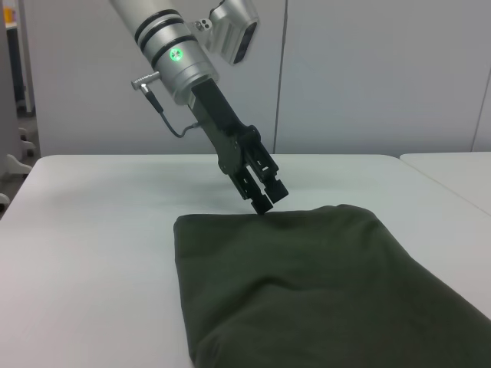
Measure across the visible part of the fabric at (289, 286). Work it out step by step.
True size ≈ 23.9 cm
Edges: (180, 286), (448, 286)
Size in pixels = 448 − 180 = 268 px
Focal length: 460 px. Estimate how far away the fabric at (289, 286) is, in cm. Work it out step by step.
Depth = focal length × true size ÷ size in pixels = 460 × 23.9 ÷ 268 = 41.0 cm
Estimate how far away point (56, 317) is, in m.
0.365
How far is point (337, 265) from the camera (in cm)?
44.8
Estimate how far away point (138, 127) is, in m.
0.793
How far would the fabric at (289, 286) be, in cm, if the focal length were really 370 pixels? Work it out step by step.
Depth = focal length × true size ÷ size in pixels = 370 × 23.9 ÷ 268 = 33.0 cm
